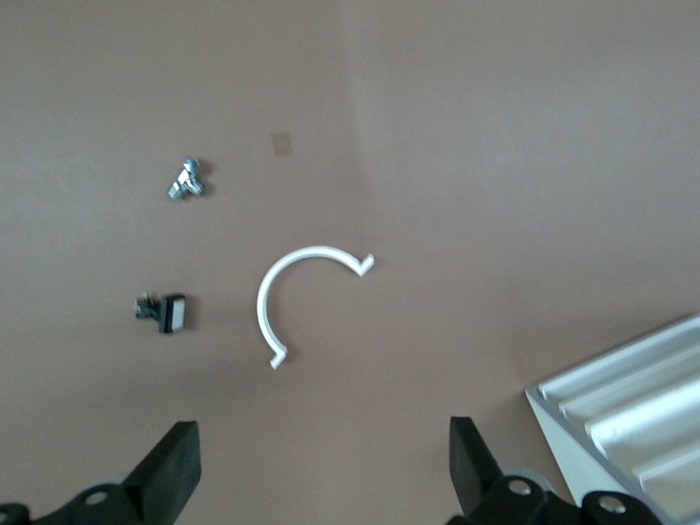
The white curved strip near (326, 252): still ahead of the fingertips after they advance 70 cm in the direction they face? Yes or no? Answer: no
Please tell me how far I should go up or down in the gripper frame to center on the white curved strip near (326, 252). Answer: up: 4.7 cm
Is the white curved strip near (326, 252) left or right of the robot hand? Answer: left
